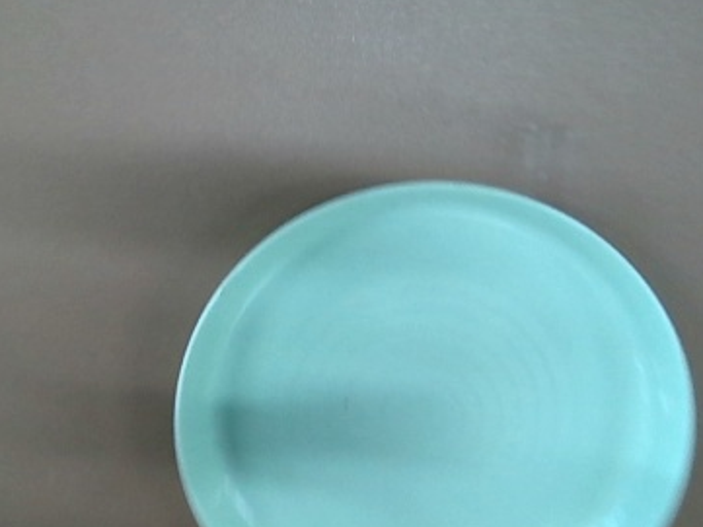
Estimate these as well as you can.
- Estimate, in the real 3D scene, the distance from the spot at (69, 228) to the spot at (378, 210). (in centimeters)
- The Euclidean distance from the spot at (69, 228) to the spot at (378, 210) measures 11.6 centimeters.
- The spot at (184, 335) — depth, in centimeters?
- The distance from the camera to the spot at (184, 335) is 28.5 centimeters.
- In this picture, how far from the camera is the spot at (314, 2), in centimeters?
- The camera sees the spot at (314, 2) at a depth of 26.0 centimeters.
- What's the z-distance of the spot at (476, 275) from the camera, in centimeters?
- Relative to the camera, the spot at (476, 275) sits at a depth of 27.7 centimeters.
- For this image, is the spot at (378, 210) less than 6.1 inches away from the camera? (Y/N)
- N
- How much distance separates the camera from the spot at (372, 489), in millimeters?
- Seen from the camera, the spot at (372, 489) lies at a depth of 294 millimeters.
